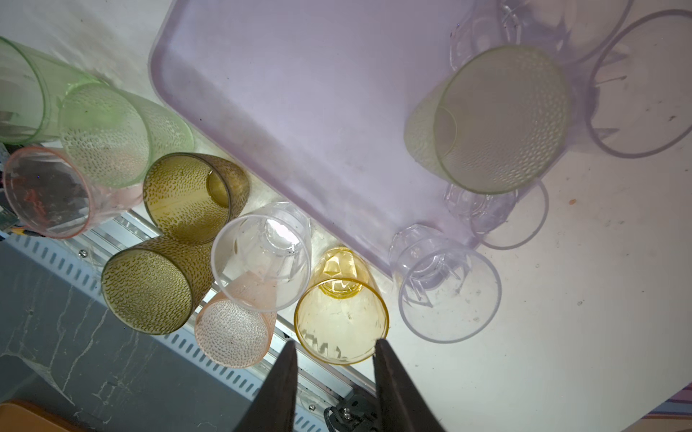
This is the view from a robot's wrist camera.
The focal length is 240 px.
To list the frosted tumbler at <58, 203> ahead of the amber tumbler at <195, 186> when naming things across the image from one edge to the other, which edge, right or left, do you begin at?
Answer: left
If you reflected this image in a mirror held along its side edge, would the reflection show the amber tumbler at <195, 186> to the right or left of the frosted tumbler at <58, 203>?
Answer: left
